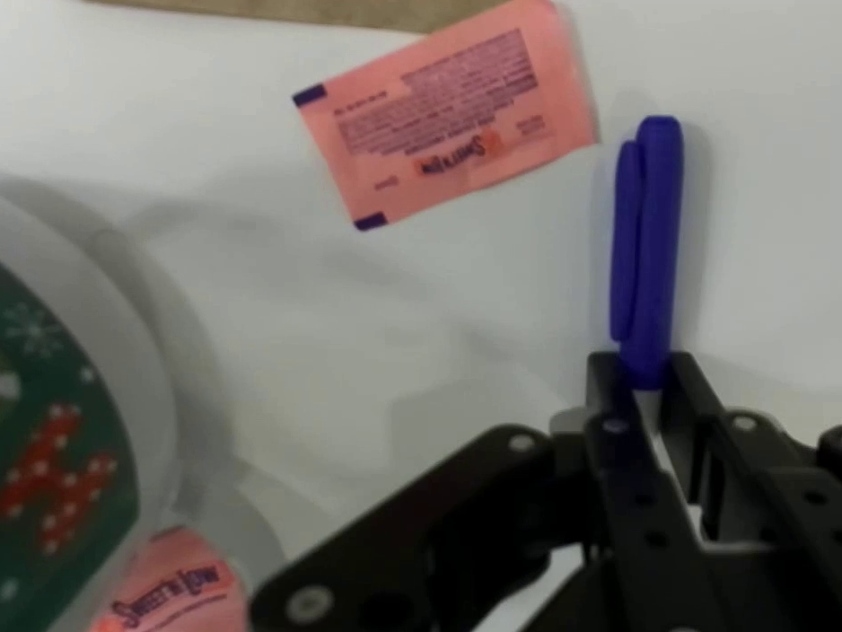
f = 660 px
Can you estimate how long the marker at 656,243 is?
=> About 64 millimeters.
Before I do anything, I need to know how wide the marker at 656,243 is.
=> About 15 millimeters.
Give me the depth of the marker at 656,243.
=> About 146 millimeters.
